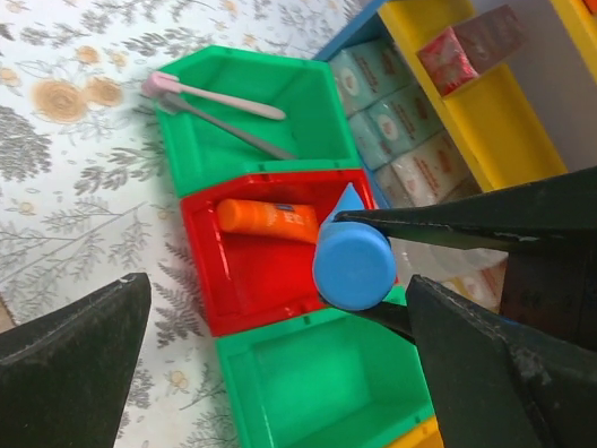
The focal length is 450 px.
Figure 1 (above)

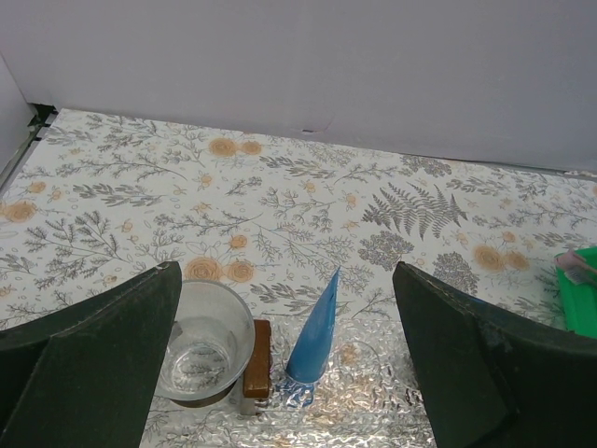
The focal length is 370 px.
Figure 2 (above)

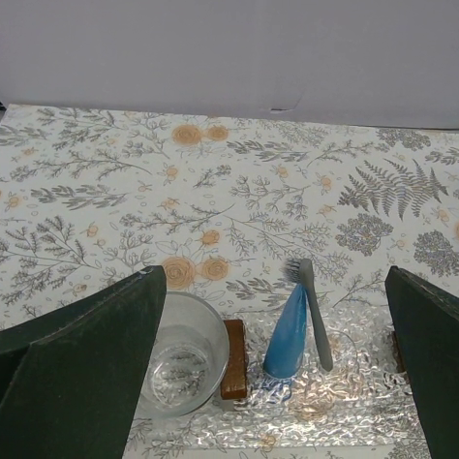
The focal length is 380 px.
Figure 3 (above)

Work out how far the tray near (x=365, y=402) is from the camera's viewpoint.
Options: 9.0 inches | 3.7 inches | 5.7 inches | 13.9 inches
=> 13.9 inches
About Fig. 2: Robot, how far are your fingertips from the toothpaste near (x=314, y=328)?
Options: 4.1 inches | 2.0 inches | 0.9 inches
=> 4.1 inches
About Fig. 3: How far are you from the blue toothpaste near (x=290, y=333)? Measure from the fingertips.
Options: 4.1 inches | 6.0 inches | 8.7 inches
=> 4.1 inches
